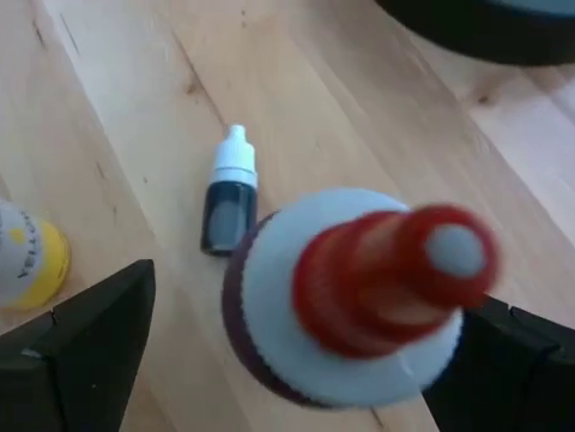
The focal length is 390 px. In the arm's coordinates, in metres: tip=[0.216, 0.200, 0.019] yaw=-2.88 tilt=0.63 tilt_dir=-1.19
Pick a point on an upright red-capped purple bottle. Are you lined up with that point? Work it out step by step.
Upright red-capped purple bottle: pixel (357, 300)
Spot straight below the gripper: (279, 278)
Gap right in the picture ≈ 0.008 m
Gap up in the picture ≈ -0.009 m
Picture right, in the arm's axes = (cos(yaw), sin(yaw)) = (cos(-2.88), sin(-2.88)) = (-0.966, -0.259)
Picture up, in the arm's axes = (-sin(yaw), cos(yaw)) = (0.259, -0.966)
Move = gap right · picture right + gap up · picture up = 0.008 · (-0.966, -0.259) + (-0.009) · (0.259, -0.966) = (-0.010, 0.007) m
New position = tip + move = (0.216, 0.200) + (-0.010, 0.007) = (0.206, 0.207) m
Distance to move = √((-0.010)² + 0.007²) = 0.012 m
Lined up (within 0.02 m)? 0.012 < 0.02, so yes
